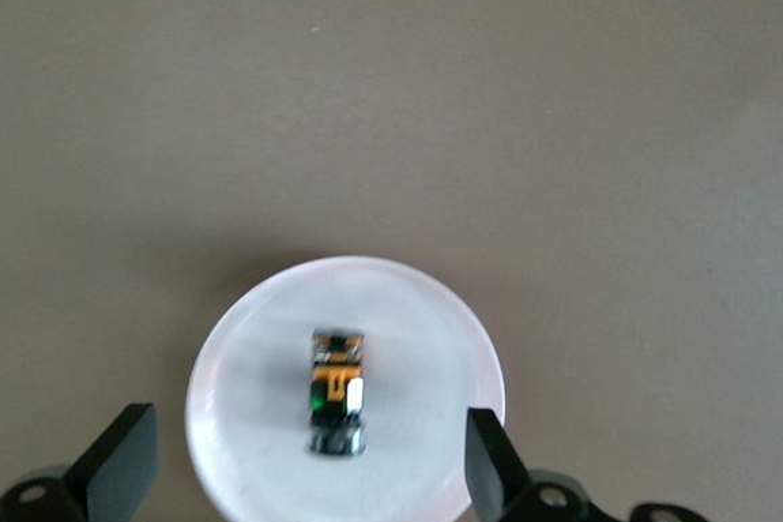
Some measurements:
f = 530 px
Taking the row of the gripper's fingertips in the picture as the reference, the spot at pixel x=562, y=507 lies below it.
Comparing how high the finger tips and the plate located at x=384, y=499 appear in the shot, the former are higher.
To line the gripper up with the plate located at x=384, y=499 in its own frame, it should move 3.3 cm right and 12.5 cm down.
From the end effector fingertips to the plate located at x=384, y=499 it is 19.5 cm.
